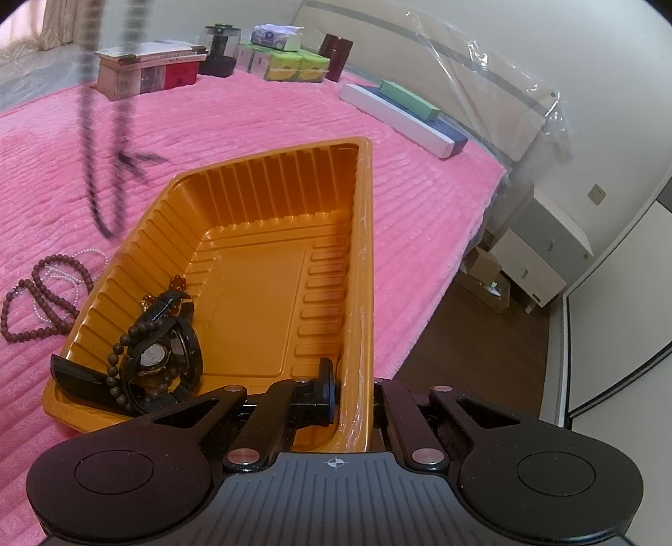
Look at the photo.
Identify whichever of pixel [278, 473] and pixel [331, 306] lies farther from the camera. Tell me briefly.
Between pixel [331, 306] and pixel [278, 473], the one that lies farther from the camera is pixel [331, 306].
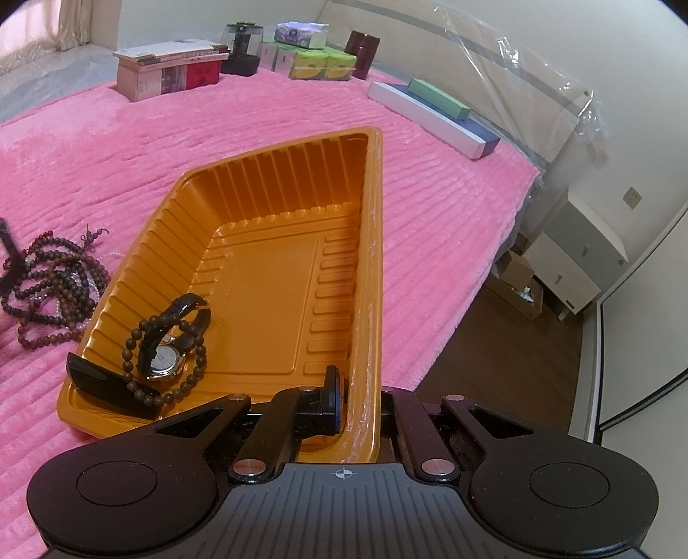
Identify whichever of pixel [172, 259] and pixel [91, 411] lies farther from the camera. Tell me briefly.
Between pixel [91, 411] and pixel [172, 259], the one that lies farther from the camera is pixel [172, 259].
